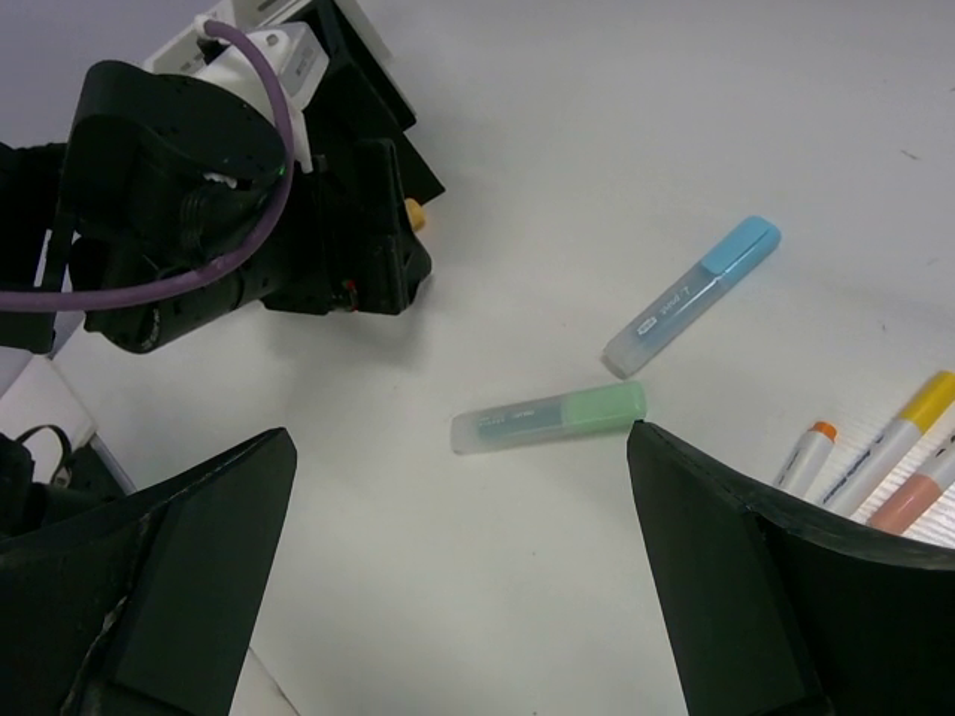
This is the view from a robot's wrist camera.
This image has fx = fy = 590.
Input: what sideways move puts the gripper in line with the pinkish marker at (913, 500)? (Unit: cm) Tell me briefly.
Output: About 19.0 centimeters to the right.
Input: If we only count the gripper's forward direction, how far is the blue marker at (691, 294) from the fingertips? (Unit: cm) Answer in a sentence.
Output: That'd be 15.7 centimeters.
Input: What advance is still needed to bring the fingertips level with the pinkish marker at (913, 500)? (Unit: cm) Tell me briefly.
Output: Roughly 3.2 centimeters.
Input: Ignoring left-right and up-down, how far ahead of the fingers along the tool axis is the green marker at (548, 415)? (Unit: cm) Answer in a sentence.
Output: I'd say 11.0 centimeters.
Input: For the green marker at (548, 415), what's the left/right correction for the gripper? (Unit: cm) Tell me briefly.
Output: From here, 4.4 centimeters to the right.
Input: Should the hand be moved left or right to match up with the blue marker at (691, 294)? Tell me briefly.
Output: From what I can see, right.
